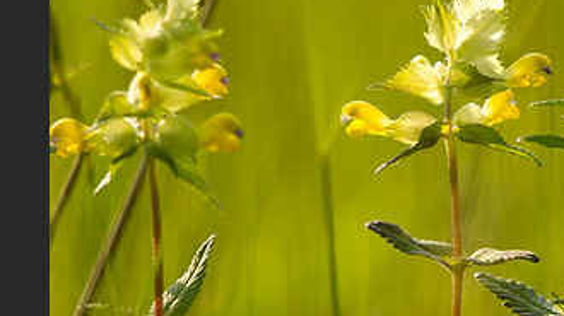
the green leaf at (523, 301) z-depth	31.7 centimetres
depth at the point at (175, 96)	31.2 centimetres
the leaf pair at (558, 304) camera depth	32.7 centimetres
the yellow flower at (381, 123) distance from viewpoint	32.9 centimetres
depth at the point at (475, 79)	31.9 centimetres
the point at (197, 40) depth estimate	30.0 centimetres
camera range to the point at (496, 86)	31.8 centimetres
